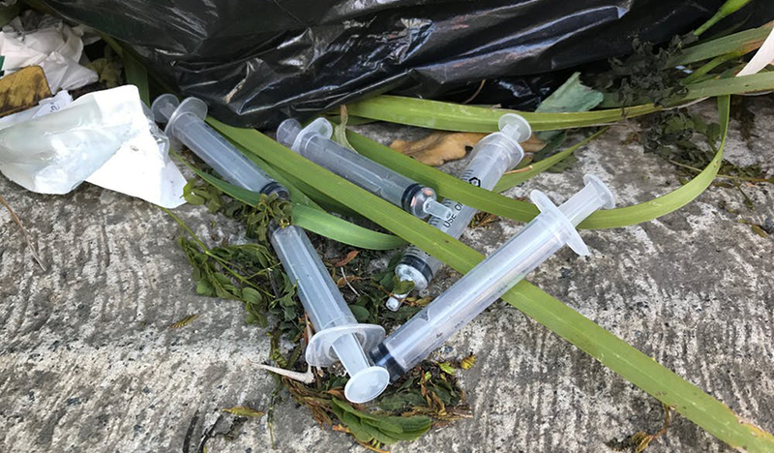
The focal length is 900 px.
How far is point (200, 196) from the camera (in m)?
0.411
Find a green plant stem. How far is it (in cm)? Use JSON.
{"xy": [214, 256], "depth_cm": 37.1}
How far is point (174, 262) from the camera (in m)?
0.382
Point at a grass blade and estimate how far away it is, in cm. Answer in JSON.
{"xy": [527, 209], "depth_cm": 35.9}
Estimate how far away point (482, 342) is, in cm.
35.3
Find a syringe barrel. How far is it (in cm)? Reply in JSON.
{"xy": [491, 278], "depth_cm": 34.1}
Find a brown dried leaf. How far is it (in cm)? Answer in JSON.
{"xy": [450, 146], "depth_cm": 43.6}
